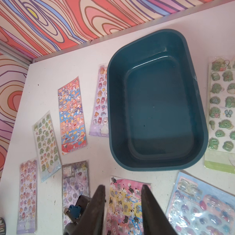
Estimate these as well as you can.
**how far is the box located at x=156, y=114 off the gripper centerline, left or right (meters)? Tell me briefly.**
0.075 m to the right, more or less.

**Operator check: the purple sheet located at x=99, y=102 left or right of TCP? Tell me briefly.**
Left!

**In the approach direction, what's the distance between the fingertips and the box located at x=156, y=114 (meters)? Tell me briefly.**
Estimated 0.208 m.

